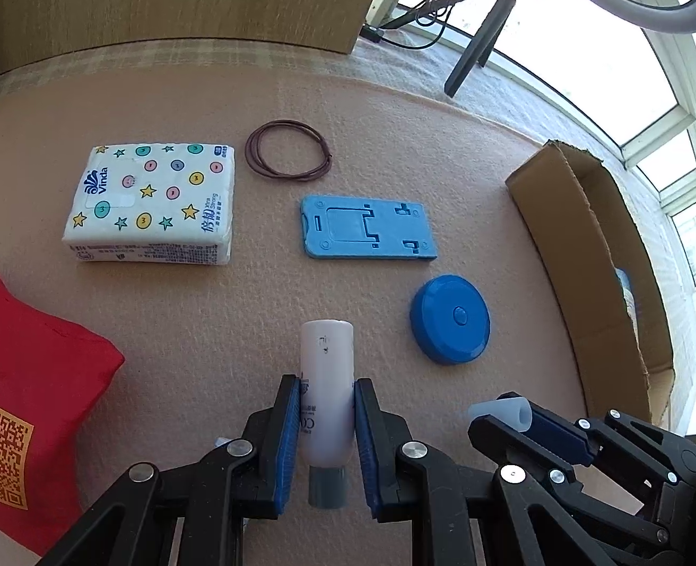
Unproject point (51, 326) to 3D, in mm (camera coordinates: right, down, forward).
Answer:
(-111, 15, 84)

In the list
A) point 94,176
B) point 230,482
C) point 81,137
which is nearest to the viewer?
point 230,482

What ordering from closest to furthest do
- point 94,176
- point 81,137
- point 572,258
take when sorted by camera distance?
point 94,176 → point 81,137 → point 572,258

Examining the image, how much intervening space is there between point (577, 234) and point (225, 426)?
0.261m

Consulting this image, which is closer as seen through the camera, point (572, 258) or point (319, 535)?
point (319, 535)

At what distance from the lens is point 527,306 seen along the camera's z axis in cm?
21.5

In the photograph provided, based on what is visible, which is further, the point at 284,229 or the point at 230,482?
the point at 284,229

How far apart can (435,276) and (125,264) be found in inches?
6.54

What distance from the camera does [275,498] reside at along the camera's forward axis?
0.064 metres

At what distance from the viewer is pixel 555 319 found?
0.226 meters

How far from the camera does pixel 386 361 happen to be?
157mm

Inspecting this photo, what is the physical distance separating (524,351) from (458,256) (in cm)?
8.1

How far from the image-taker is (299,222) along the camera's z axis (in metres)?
0.167

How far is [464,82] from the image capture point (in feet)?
1.101

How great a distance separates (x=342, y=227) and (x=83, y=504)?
187 millimetres

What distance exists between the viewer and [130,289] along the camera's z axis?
0.123 meters

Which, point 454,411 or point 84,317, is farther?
point 454,411

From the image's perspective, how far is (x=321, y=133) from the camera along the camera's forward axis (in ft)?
0.652

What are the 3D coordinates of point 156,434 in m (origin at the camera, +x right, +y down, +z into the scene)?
(-0.078, 0.061, 0.106)

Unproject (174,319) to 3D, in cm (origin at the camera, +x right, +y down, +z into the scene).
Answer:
(-7.5, 1.5, 12.6)

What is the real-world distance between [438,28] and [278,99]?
1.124 ft

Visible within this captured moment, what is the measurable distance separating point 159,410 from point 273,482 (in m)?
0.073

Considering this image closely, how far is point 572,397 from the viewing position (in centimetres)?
20.7
